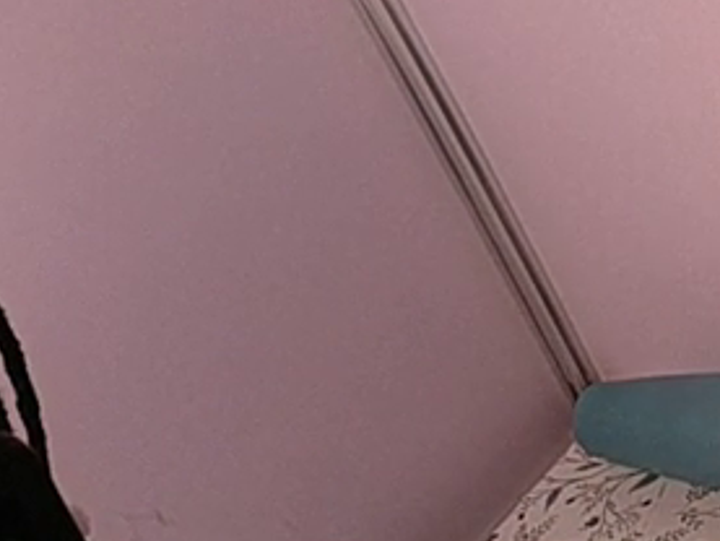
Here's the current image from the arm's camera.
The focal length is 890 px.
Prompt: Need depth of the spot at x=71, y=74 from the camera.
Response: approx. 70 cm

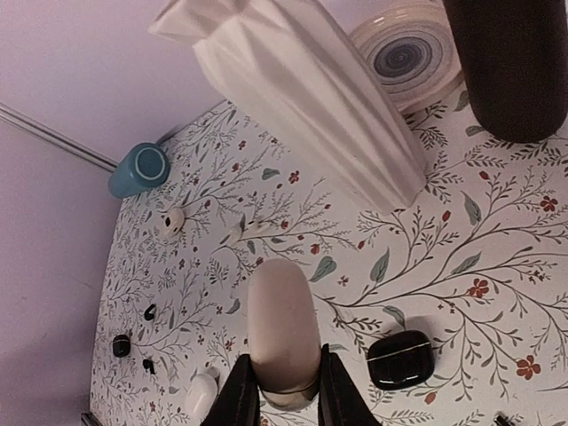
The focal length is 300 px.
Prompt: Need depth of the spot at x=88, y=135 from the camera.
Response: approx. 69 cm

